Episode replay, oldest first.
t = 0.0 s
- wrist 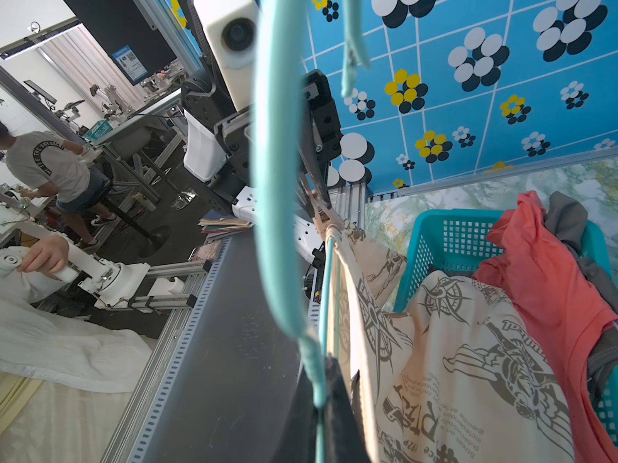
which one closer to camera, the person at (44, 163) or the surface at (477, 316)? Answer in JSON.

{"estimate": "surface at (477, 316)"}

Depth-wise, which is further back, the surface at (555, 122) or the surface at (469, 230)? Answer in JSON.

{"estimate": "surface at (555, 122)"}

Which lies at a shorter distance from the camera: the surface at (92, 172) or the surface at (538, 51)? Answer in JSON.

{"estimate": "surface at (538, 51)"}

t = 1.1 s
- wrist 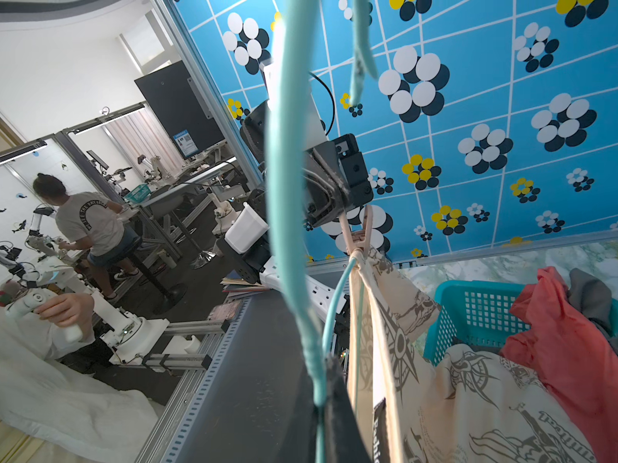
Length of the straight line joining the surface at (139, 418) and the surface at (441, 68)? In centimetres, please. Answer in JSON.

{"estimate_cm": 113.7}

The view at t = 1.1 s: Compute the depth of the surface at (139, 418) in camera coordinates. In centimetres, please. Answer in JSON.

{"estimate_cm": 75.0}

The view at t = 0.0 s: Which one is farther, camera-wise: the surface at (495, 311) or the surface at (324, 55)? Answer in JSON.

{"estimate": "surface at (324, 55)"}

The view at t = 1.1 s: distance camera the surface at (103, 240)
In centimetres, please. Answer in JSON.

{"estimate_cm": 205.8}

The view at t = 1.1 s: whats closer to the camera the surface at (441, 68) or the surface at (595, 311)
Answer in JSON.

{"estimate": "surface at (595, 311)"}

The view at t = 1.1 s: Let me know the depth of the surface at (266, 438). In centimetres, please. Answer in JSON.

{"estimate_cm": 53.4}

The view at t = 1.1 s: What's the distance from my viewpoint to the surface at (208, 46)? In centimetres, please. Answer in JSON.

{"estimate_cm": 59.6}

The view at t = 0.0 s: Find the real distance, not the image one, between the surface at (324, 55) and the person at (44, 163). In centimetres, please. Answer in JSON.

{"estimate_cm": 224.6}

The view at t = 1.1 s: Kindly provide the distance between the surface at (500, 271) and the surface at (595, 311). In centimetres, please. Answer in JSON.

{"estimate_cm": 23.3}

